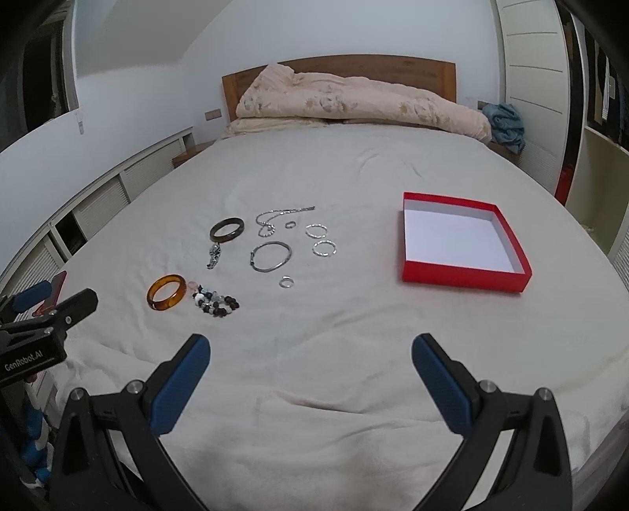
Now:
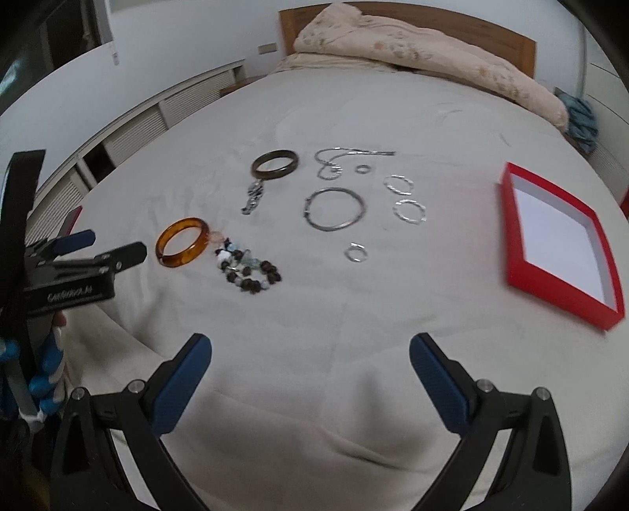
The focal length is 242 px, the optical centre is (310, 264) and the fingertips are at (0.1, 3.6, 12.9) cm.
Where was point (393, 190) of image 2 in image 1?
[312, 236]
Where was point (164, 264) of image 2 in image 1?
[155, 308]
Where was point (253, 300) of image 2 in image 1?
[222, 321]
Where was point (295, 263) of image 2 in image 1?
[248, 296]
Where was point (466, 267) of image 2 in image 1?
[367, 277]
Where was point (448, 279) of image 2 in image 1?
[353, 287]
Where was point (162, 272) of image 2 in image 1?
[155, 314]
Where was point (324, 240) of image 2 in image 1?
[265, 278]
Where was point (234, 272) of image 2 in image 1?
[208, 306]
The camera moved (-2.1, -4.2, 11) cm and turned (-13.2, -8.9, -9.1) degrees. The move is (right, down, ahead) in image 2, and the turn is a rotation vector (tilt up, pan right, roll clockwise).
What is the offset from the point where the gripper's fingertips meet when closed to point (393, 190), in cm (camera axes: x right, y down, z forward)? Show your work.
Same point in image 1: (312, 236)
Lens distortion: too large to triangulate
Estimated depth ≈ 27.4 cm
Right of the camera ≈ 10.1 cm
Down from the camera ≈ -9.0 cm
Offset = (right, down, depth) - fingertips = (10.1, -9.0, 27.4) - (0.1, 3.6, 12.9) = (10.0, -12.6, 14.5) cm
Between the fingers? no
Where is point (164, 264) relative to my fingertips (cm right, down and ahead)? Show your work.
Same point in image 1: (155, 308)
Lens distortion: too large to triangulate
Estimated depth ≈ 24.5 cm
Right of the camera ≈ -17.1 cm
Down from the camera ≈ 0.0 cm
Offset = (right, down, depth) - fingertips = (-17.1, 0.0, 24.5) - (0.1, 3.6, 12.9) = (-17.2, -3.6, 11.6) cm
Between the fingers? no
